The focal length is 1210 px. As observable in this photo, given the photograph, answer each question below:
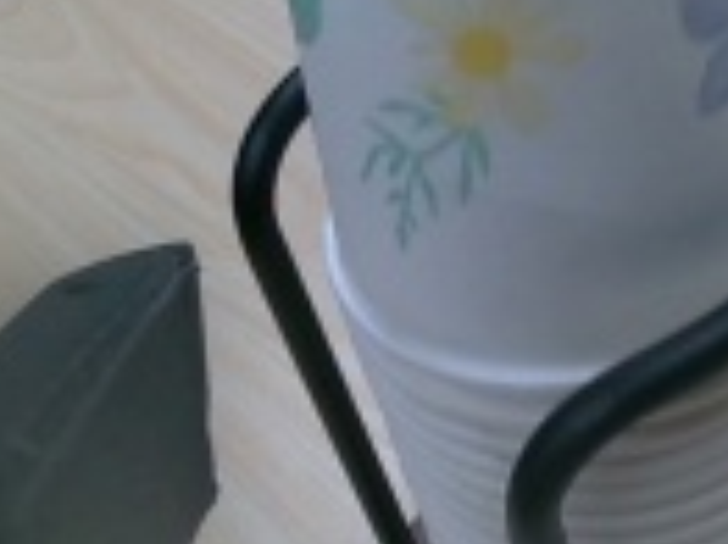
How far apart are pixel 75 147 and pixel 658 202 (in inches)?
12.51

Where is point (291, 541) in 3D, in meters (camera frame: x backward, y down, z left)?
(-0.279, 0.061, 0.015)

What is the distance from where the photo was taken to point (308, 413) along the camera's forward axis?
305mm

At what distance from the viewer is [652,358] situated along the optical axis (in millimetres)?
123

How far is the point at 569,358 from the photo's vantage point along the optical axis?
140mm

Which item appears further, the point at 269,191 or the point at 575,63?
the point at 269,191

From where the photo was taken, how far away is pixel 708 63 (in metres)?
0.120

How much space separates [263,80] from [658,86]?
12.03 inches

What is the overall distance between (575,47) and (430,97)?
0.016m

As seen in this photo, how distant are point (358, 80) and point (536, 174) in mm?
21

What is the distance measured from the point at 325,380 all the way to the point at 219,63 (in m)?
0.251

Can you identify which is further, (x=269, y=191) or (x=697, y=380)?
(x=269, y=191)

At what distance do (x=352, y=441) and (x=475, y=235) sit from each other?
0.085m

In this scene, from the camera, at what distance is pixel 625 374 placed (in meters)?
0.123

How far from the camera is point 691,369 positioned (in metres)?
0.123

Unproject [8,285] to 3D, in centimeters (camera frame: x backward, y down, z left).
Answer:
(-37.4, 0.4, 10.3)

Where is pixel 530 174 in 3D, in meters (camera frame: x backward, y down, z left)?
(-0.126, -0.010, -0.018)

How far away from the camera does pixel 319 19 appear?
12.9cm

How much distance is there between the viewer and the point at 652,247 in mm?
130

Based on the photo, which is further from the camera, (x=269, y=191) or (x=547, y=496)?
(x=269, y=191)

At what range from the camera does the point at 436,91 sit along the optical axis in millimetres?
123
